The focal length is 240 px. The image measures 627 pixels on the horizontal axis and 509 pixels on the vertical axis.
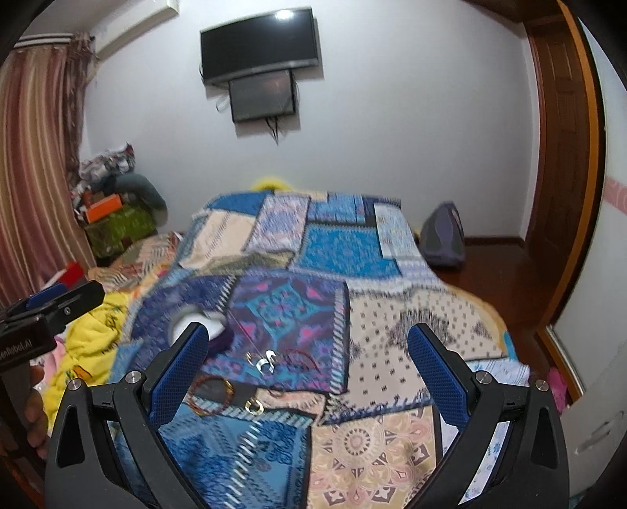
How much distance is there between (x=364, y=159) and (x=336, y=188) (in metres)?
0.272

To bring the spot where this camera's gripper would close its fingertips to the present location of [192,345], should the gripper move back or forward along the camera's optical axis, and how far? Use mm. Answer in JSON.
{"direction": "back", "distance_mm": 38}

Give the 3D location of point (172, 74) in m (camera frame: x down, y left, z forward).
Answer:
(-1.309, 0.947, 1.148)

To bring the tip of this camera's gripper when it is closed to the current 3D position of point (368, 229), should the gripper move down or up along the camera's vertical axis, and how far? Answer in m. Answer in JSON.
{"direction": "up", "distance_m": 0.131}

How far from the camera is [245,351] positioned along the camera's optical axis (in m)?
0.332

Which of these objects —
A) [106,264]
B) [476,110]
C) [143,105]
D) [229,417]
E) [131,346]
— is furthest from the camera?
[106,264]

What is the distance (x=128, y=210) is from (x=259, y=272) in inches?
60.20

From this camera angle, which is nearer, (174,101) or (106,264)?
(174,101)

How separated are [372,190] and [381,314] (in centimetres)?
131.5

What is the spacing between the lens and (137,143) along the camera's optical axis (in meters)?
1.401

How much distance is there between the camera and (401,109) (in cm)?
122.0

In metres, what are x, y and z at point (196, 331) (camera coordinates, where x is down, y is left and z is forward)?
(0.033, 0.048, 0.097)

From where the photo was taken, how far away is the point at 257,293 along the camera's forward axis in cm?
41.3

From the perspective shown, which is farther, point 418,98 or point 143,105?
point 143,105

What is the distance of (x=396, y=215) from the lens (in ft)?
2.624

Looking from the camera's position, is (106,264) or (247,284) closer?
(247,284)

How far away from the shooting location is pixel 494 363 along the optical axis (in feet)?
0.682

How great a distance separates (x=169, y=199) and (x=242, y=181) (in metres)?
0.645

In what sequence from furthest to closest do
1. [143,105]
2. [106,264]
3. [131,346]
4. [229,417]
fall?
[106,264] > [143,105] > [131,346] > [229,417]

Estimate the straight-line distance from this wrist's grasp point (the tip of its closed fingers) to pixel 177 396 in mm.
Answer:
78

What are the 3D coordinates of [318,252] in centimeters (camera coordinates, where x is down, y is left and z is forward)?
(-1.7, -3.7, 67.4)

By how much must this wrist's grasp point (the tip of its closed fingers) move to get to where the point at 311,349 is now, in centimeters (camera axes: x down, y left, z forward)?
(9.3, -0.8, 20.2)

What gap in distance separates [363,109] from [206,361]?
1510 mm

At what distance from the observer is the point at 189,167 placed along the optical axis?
4.960 feet

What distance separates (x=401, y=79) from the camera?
1.113 meters

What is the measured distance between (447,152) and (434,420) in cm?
166.5

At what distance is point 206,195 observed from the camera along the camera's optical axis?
1616 millimetres
